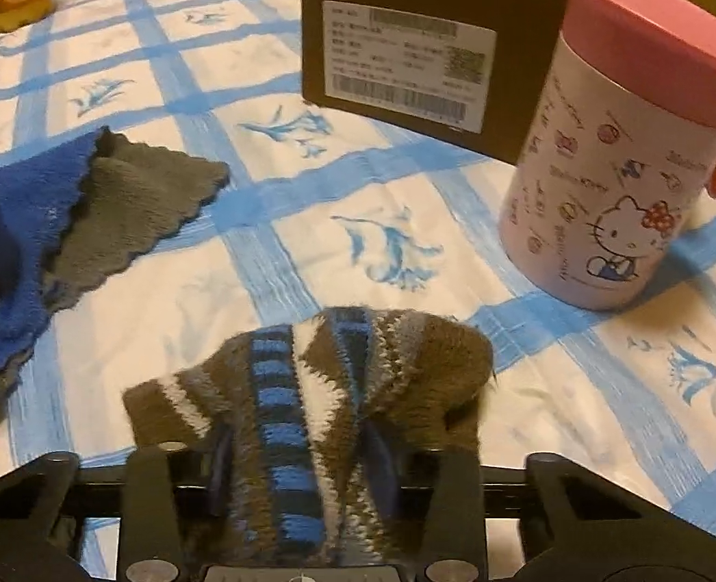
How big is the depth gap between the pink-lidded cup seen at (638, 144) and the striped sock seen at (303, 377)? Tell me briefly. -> Looks like 3.3 cm.
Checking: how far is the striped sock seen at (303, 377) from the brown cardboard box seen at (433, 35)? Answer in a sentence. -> The distance is about 21.1 cm.
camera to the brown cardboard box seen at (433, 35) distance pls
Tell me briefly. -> About 25.4 cm.
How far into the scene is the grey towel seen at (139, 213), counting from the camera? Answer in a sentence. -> It's about 23.5 cm away.
